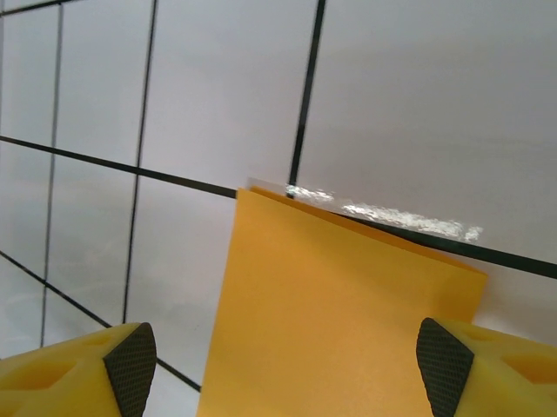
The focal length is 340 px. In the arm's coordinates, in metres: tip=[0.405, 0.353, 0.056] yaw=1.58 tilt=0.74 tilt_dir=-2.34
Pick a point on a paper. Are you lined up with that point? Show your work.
Paper: pixel (325, 303)
Going straight down, the gripper lands at: (344, 307)
Error right in the image ≈ -0.007 m
Error up in the image ≈ 0.000 m
Image right, in the arm's axes = (cos(yaw), sin(yaw)) = (cos(1.58), sin(1.58)) = (-0.009, 1.000)
Image up, in the arm's axes = (-sin(yaw), cos(yaw)) = (-1.000, -0.009)
Move = error right · image right + error up · image up = -0.007 · (-0.009, 1.000) + 0.000 · (-1.000, -0.009) = (0.000, -0.007) m
New position = tip + move = (0.405, 0.353) + (0.000, -0.007) = (0.405, 0.346) m
Distance to move = √(0.000² + (-0.007)²) = 0.007 m
Lined up (within 0.02 m)? 0.007 < 0.02, so yes
